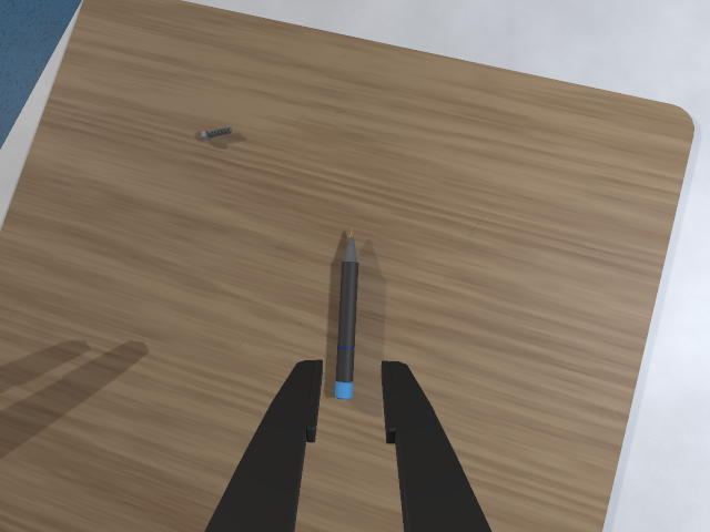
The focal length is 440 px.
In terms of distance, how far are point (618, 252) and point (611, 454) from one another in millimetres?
113

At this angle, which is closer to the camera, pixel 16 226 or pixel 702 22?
pixel 702 22

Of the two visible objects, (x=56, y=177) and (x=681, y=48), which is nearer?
(x=681, y=48)

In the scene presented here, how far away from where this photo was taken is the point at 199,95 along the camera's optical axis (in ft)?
0.953

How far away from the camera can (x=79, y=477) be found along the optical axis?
270mm

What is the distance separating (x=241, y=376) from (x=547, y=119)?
243 millimetres

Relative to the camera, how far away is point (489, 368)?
0.254 m

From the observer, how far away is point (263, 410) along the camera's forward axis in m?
0.263

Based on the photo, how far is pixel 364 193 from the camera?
272 mm

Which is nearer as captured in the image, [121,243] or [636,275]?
[636,275]

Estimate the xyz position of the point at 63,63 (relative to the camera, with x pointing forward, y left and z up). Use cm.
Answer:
(30.3, 20.1, 14.0)

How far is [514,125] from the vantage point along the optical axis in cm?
26.8

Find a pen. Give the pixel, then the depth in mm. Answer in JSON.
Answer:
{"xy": [347, 323], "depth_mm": 254}

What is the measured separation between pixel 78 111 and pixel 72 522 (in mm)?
263

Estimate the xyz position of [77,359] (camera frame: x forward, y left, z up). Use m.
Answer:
(0.278, 0.176, -0.059)

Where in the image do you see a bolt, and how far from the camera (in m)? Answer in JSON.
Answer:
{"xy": [215, 133], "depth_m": 0.281}

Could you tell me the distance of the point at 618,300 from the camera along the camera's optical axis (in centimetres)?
25.1

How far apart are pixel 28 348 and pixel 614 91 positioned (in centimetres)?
40.1

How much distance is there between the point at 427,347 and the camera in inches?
10.17
